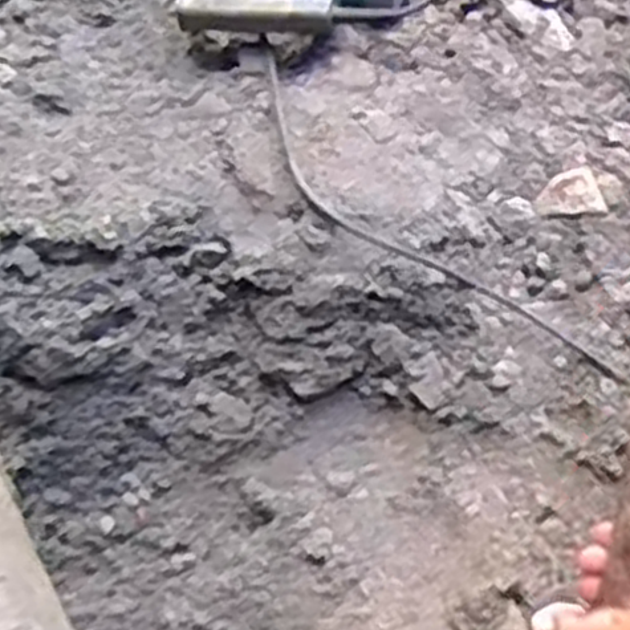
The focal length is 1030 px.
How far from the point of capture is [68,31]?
3.621ft

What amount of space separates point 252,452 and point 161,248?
22.5 centimetres

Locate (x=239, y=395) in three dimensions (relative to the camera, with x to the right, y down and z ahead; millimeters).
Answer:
(-74, 78, 1051)

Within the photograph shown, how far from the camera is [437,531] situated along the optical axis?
103.4cm

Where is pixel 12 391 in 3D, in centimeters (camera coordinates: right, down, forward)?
(-29.3, 7.2, 103.4)

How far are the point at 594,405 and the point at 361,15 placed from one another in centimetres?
46.2

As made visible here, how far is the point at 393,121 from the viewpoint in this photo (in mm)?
1029

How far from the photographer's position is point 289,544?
41.45 inches

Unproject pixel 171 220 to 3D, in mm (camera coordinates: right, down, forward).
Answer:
(-139, -93, 1006)

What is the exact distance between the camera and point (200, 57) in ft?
3.586

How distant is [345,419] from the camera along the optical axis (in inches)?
42.02

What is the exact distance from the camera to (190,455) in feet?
3.532

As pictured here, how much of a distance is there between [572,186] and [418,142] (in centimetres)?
17.0

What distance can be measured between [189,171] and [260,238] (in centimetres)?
10.2

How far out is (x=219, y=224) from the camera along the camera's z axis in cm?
100.9

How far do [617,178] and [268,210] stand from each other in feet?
1.212

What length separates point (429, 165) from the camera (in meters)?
1.030

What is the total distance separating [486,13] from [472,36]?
0.044 m
